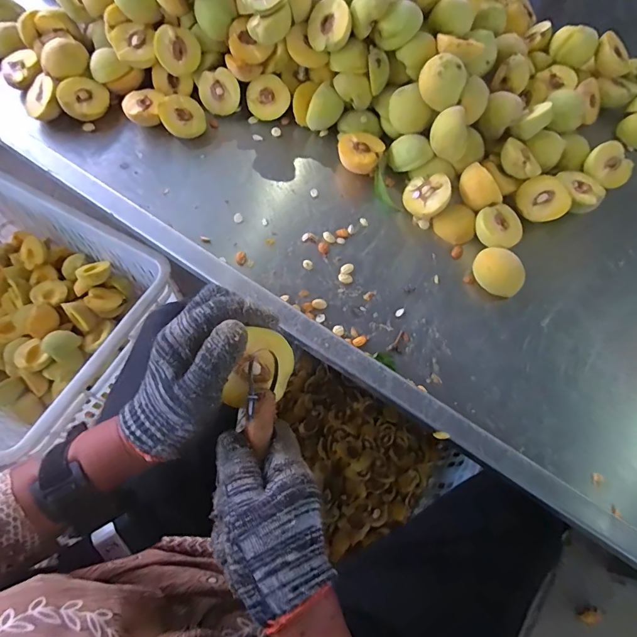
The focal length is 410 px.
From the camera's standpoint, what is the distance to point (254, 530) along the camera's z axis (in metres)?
0.245

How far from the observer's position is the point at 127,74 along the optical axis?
606 millimetres

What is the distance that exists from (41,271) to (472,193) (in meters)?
0.828

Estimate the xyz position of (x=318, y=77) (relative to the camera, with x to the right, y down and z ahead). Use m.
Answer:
(0.000, -0.353, 0.604)

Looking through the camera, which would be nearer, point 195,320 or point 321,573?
point 321,573

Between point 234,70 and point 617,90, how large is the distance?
0.572m

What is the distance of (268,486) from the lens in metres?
0.264

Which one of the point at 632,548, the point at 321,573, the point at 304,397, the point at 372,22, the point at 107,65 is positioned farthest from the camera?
the point at 304,397

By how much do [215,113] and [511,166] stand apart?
425mm

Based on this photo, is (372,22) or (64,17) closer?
(372,22)

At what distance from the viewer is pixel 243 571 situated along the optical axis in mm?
239

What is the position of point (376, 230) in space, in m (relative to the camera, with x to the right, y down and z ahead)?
(0.077, -0.116, 0.547)

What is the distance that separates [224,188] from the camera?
56.5 cm

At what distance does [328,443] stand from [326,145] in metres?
0.500

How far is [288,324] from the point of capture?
0.440 m

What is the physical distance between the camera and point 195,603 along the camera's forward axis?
336 mm

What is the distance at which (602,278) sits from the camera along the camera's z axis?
535 mm

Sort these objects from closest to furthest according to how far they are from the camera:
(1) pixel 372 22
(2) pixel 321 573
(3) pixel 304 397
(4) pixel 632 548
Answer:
(2) pixel 321 573, (4) pixel 632 548, (1) pixel 372 22, (3) pixel 304 397

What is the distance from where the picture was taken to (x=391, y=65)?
1.862ft

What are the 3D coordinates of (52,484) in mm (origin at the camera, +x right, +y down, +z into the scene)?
(-185, 115, 286)

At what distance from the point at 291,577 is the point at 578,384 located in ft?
1.326

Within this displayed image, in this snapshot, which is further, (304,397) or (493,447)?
(304,397)

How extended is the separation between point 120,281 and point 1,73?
36.3 cm
